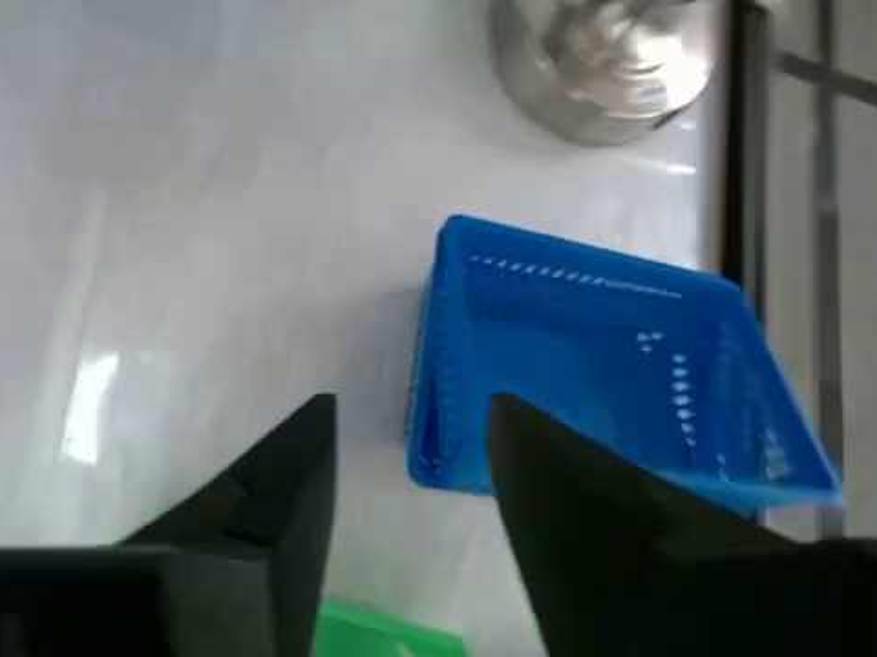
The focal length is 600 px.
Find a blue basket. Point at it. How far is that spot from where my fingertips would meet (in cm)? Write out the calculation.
Where the fingertips would meet: pixel (431, 431), depth ≈ 10.9 cm
Blue basket: pixel (616, 336), depth ≈ 32.8 cm
Ahead = object depth - fingertip depth = 32.8 - 10.9 = 21.9 cm
Right of the fingertips ≈ 12.3 cm
Down from the fingertips ≈ -1.4 cm
Distance = sqrt(ahead^2 + right^2 + down^2) = sqrt(21.9^2 + 12.3^2 + (-1.4)^2) = 25.2 cm
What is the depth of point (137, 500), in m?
0.268
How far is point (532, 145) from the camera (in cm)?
34.8
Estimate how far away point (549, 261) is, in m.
0.277
